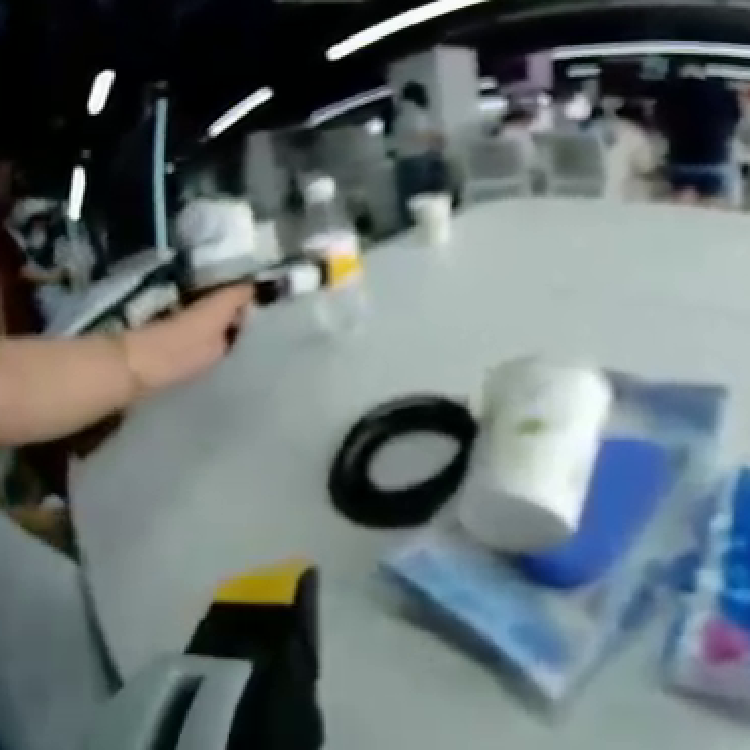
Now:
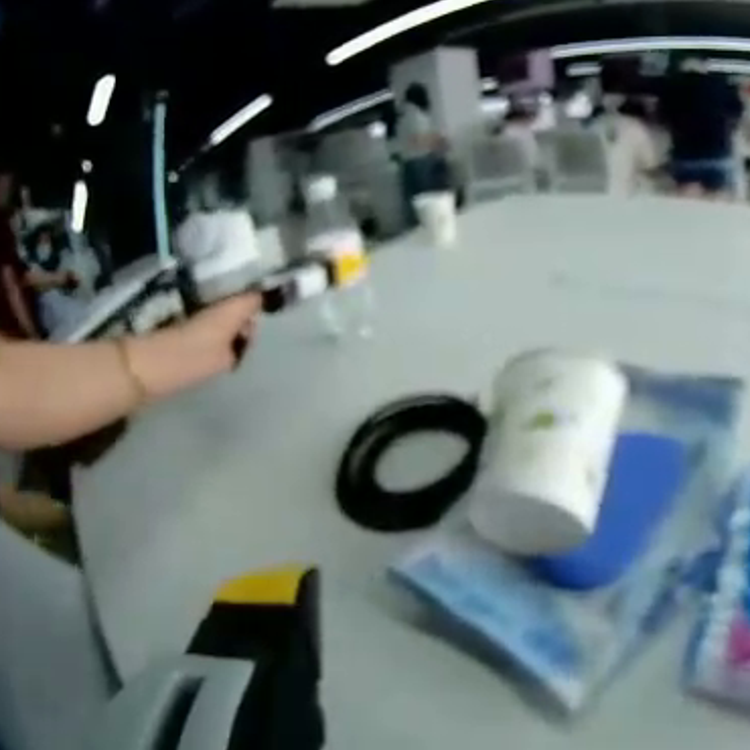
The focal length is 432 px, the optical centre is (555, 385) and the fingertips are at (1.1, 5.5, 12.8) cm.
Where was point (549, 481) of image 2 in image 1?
[535, 483]
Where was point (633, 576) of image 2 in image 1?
[614, 576]
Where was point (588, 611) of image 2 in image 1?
[571, 607]
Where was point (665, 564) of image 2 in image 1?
[645, 565]
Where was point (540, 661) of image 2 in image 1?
[525, 655]
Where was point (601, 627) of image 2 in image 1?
[582, 623]
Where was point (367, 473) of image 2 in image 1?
[361, 471]
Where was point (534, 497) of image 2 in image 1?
[520, 498]
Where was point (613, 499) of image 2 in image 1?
[596, 501]
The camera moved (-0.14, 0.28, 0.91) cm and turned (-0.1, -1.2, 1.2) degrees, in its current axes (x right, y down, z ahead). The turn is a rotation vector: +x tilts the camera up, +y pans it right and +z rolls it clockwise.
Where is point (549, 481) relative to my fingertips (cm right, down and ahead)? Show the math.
Match in image 1: (535, 483)
Lens distortion: small
With the camera's turn undone = (535, 483) rotated by (0.1, 1.2, -1.2) degrees = (546, 482)
Disparity in x = 546 - 549 = -3 px, too small to triangulate
Depth ~ 16.3 cm
Right of the camera = (x - centre x) * depth / focal length = (549 - 555) * 16.3 / 432 = -0.2 cm
Down from the camera = (y - centre y) * depth / focal length = (481 - 385) * 16.3 / 432 = 3.6 cm
From the fingertips = (right, down, depth) - fingertips = (-0.2, 3.6, 16.3) - (1.1, 5.5, 12.8) = (-1.3, -1.9, 3.5) cm
Between the fingers? no
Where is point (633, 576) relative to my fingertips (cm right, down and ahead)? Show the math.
Match in image 1: (614, 576)
Lens distortion: too large to triangulate
Depth ~ 18.3 cm
Right of the camera ~ 3.6 cm
Down from the camera ~ 8.8 cm
From the fingertips = (right, down, depth) - fingertips = (3.6, 8.8, 18.3) - (1.1, 5.5, 12.8) = (2.5, 3.3, 5.5) cm
Between the fingers? no
